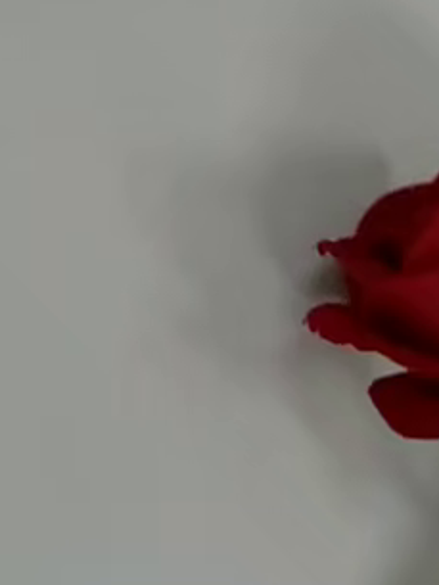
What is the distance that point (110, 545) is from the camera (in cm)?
24.5

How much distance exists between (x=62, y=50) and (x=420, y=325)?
12.8cm

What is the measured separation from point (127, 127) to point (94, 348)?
69mm

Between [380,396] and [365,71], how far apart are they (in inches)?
4.21

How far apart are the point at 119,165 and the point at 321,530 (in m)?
0.141

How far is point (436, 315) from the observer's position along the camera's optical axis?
19.4 centimetres

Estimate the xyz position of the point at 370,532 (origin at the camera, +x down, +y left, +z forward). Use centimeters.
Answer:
(8.2, -5.2, 27.1)

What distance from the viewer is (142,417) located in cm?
24.1

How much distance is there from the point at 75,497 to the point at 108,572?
0.028m

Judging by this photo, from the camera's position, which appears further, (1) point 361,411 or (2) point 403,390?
(1) point 361,411

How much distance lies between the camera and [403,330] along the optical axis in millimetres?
201

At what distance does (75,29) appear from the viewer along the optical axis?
8.56 inches

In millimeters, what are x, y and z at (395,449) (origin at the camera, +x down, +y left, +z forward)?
(54, -61, 268)

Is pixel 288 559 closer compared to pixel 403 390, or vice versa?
pixel 403 390

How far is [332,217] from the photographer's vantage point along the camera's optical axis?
249 mm

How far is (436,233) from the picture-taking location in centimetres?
18.3

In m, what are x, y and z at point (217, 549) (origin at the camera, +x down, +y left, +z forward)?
(0.084, 0.001, 0.255)

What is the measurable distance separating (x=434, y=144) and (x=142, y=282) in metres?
0.109

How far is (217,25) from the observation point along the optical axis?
9.01 inches

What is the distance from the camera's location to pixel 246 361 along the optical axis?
0.814 feet
